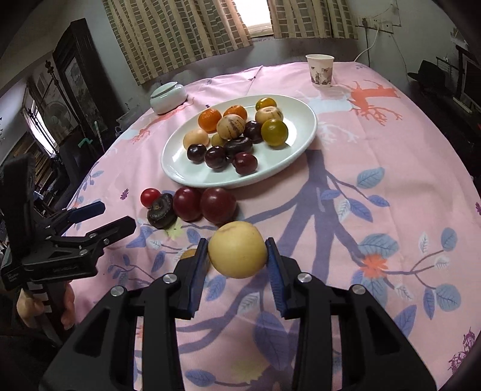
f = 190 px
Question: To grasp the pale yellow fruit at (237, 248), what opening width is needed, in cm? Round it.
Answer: 4

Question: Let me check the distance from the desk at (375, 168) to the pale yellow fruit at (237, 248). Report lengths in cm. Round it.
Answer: 20

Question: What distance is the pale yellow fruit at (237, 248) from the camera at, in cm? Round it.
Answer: 10

